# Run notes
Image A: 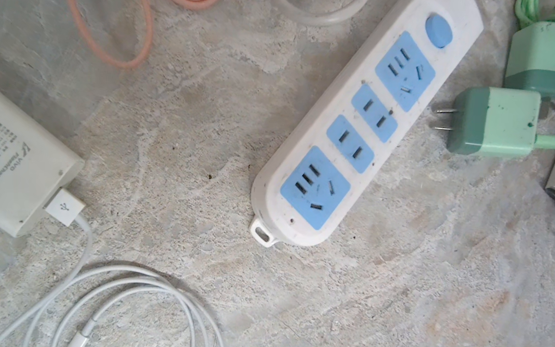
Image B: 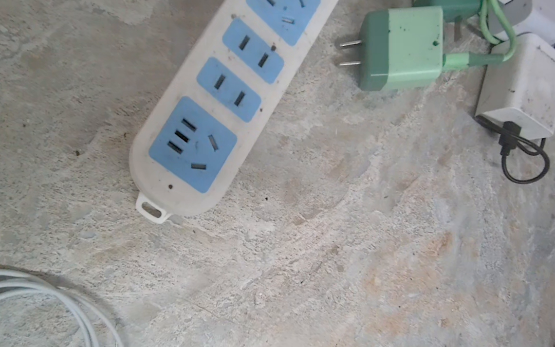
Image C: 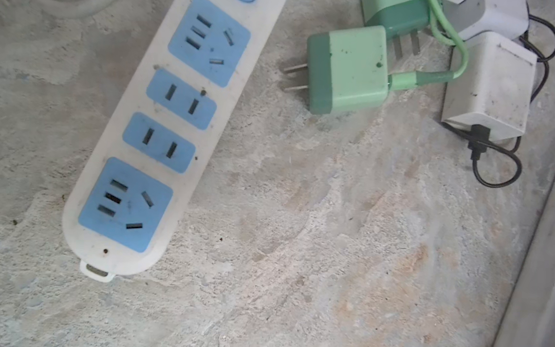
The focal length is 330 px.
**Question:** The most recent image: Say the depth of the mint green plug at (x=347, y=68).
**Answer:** 8 inches

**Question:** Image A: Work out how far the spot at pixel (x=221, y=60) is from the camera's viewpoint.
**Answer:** 8 inches

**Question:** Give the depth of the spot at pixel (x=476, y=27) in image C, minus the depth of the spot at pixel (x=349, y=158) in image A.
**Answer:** 2 inches

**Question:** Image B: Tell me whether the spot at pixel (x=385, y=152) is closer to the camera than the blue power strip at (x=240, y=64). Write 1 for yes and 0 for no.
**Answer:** 0

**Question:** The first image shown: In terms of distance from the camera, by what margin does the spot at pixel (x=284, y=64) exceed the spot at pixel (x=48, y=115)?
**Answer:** 2 inches

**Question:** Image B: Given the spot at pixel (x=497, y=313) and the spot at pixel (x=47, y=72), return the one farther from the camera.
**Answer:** the spot at pixel (x=497, y=313)

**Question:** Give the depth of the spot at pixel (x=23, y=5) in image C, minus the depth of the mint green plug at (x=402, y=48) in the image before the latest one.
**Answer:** -2 inches

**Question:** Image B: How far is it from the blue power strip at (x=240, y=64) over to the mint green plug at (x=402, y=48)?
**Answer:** 4 inches

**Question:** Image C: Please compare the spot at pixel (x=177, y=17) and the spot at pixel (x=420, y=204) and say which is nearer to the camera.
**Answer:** the spot at pixel (x=177, y=17)

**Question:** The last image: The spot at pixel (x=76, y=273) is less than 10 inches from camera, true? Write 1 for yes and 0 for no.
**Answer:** 1

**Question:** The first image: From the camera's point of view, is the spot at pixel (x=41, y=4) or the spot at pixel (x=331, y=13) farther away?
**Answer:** the spot at pixel (x=331, y=13)

